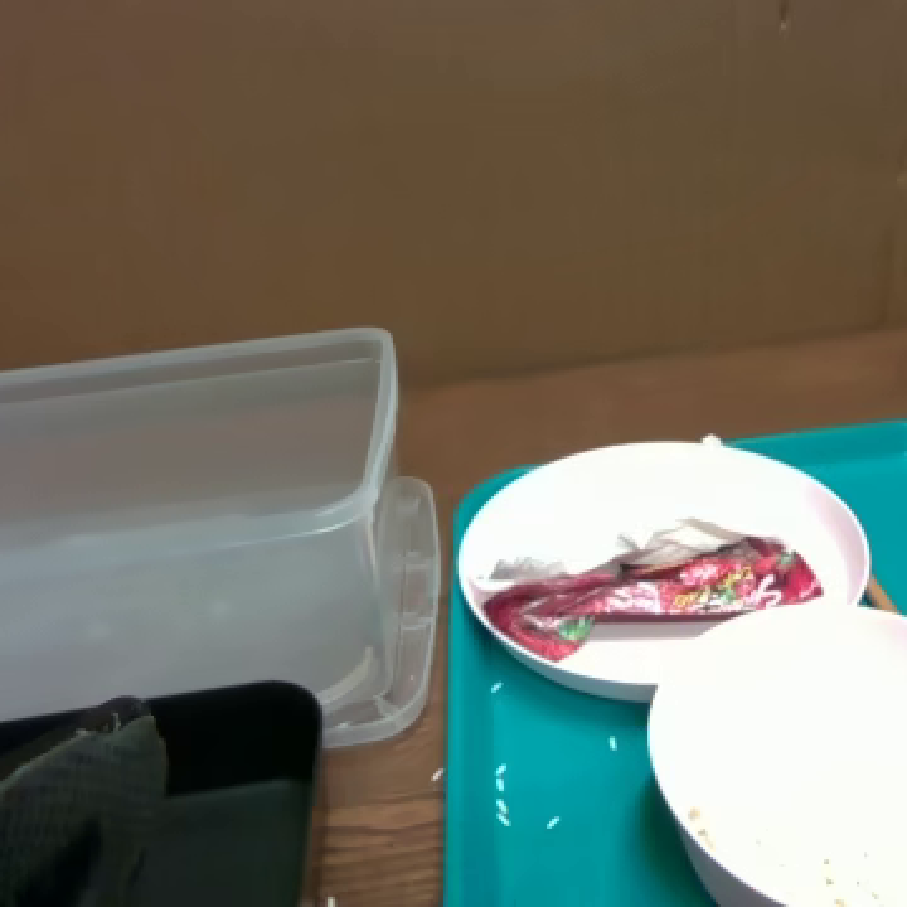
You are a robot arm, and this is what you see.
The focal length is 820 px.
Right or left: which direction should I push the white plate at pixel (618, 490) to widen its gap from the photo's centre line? Right.
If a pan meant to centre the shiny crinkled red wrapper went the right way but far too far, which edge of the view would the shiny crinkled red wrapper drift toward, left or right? Left.
